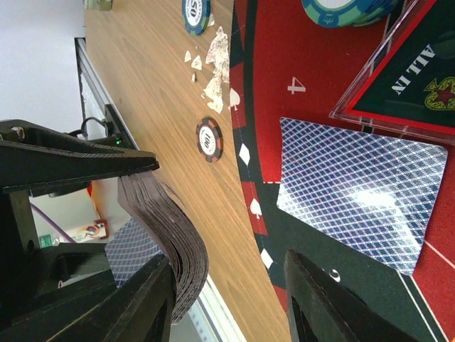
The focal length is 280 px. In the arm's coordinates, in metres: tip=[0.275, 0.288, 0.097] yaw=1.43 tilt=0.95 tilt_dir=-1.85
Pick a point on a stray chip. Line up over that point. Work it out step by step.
Stray chip: at (209, 137)
Where the gripper would land: (358, 205)
Gap right in the image ≈ -0.142 m
Gap up in the image ≈ 0.010 m
Image right, in the arm's axes = (cos(yaw), sin(yaw)) = (cos(1.43), sin(1.43)) = (0.140, 0.990)
Image up, in the arm's axes = (-sin(yaw), cos(yaw)) = (-0.990, 0.140)
Move = gap right × image right + gap up × image up = -0.142 × (0.140, 0.990) + 0.010 × (-0.990, 0.140) = (-0.030, -0.139) m
Goal = tip + move = (0.275, 0.288) + (-0.030, -0.139) = (0.245, 0.149) m
Distance to move = √((-0.030)² + (-0.139)²) = 0.142 m
Lined up to begin with (within 0.02 m)? 0.142 ≥ 0.02, so no
